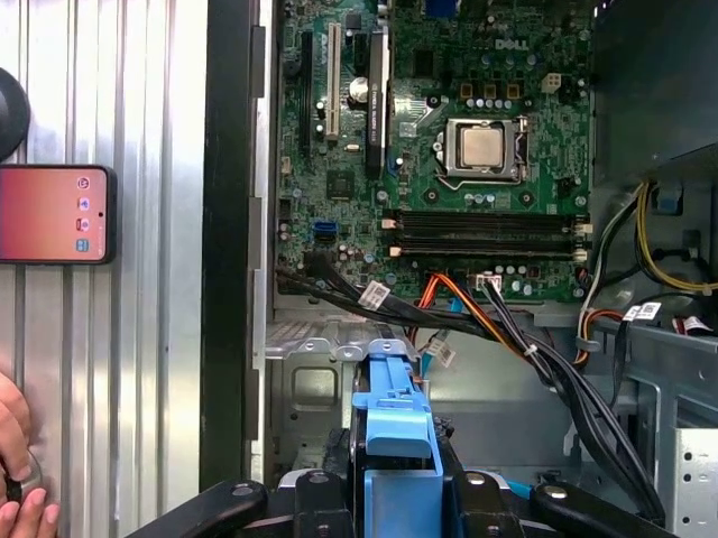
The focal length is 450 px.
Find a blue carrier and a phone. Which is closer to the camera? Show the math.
Blue carrier: at (393, 418), depth ≈ 12.2 cm
Phone: at (56, 214), depth ≈ 34.8 cm
Depths: 12.2 < 34.8
Closer: blue carrier
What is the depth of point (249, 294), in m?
0.193
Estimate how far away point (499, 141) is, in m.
0.344
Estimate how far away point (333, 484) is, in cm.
10.5
